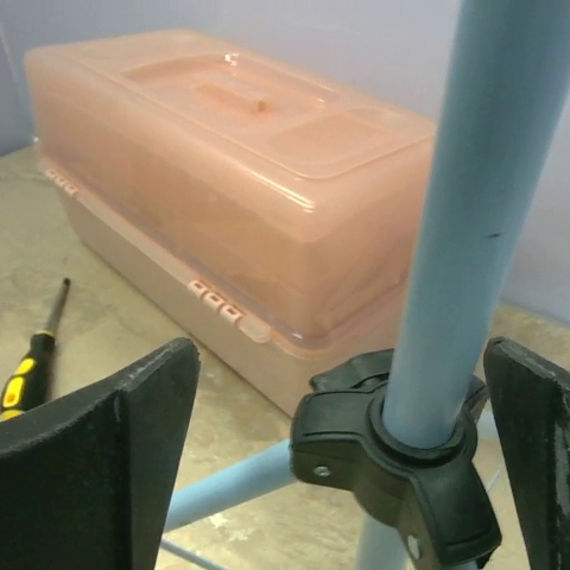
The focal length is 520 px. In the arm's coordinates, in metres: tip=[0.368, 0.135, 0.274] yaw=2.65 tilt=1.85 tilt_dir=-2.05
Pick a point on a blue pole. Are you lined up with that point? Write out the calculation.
Blue pole: at (520, 36)
Where the gripper would land if it went straight down: (339, 378)
Error right in the image ≈ 0.021 m
Error up in the image ≈ -0.031 m, after correcting for the viewing angle (in raw pixels, the point is above the landing spot)
Image right, in the arm's axes = (cos(yaw), sin(yaw)) = (cos(2.65), sin(2.65)) = (-0.882, 0.472)
Image up, in the arm's axes = (-sin(yaw), cos(yaw)) = (-0.472, -0.882)
Move = error right * image right + error up * image up = 0.021 * (-0.882, 0.472) + (-0.031) * (-0.472, -0.882) = (-0.004, 0.037) m
New position = tip + move = (0.368, 0.135) + (-0.004, 0.037) = (0.364, 0.172) m
Distance to move = sqrt((-0.004)^2 + 0.037^2) = 0.037 m
Lined up (within 0.02 m)? 0.037 >= 0.02, so no
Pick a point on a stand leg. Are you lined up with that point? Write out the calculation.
Stand leg: at (258, 475)
Where the gripper would land if it went straight down: (339, 378)
Error right in the image ≈ -0.024 m
Error up in the image ≈ -0.015 m
Image right, in the arm's axes = (cos(yaw), sin(yaw)) = (cos(2.65), sin(2.65)) = (-0.882, 0.472)
Image up, in the arm's axes = (-sin(yaw), cos(yaw)) = (-0.472, -0.882)
Move = error right * image right + error up * image up = -0.024 * (-0.882, 0.472) + (-0.015) * (-0.472, -0.882) = (0.028, 0.002) m
New position = tip + move = (0.368, 0.135) + (0.028, 0.002) = (0.396, 0.137) m
Distance to move = sqrt(0.028^2 + 0.002^2) = 0.028 m
Lined up (within 0.02 m)? 0.028 >= 0.02, so no
